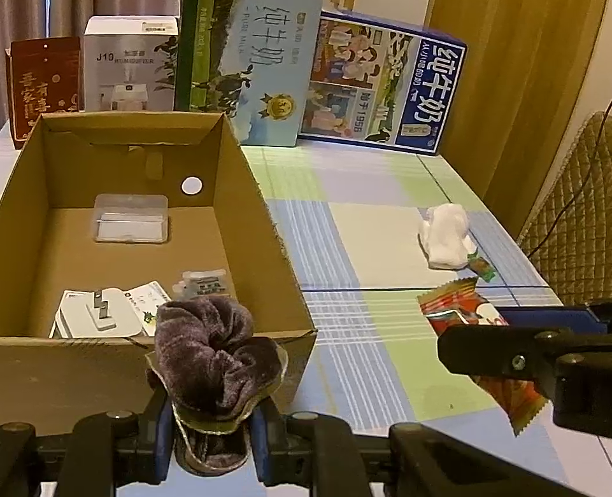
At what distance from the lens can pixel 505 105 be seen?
3.265 ft

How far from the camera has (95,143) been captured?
1.606 feet

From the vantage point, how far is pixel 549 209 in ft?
3.531

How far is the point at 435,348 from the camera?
48.4 centimetres

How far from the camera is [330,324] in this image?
1.579 ft

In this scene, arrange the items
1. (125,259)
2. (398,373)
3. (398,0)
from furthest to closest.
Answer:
(398,0), (125,259), (398,373)

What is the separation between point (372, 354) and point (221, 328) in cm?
33.4

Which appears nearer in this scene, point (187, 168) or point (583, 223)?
point (187, 168)

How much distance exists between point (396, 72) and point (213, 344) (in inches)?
28.90

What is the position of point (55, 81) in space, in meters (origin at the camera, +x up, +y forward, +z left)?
(0.253, 0.592, 0.353)

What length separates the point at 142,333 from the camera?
34.2 centimetres

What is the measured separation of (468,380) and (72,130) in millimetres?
503

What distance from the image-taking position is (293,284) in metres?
0.311

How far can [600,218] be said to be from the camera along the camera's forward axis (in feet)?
3.070

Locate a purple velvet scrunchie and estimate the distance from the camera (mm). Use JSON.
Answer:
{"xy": [214, 359], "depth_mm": 132}

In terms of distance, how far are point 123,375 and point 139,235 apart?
0.276 meters

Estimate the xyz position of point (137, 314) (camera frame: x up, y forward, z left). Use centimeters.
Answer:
(-5.2, 35.2, 13.1)

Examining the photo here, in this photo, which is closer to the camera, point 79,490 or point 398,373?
point 79,490

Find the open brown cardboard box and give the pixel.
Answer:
(137, 365)
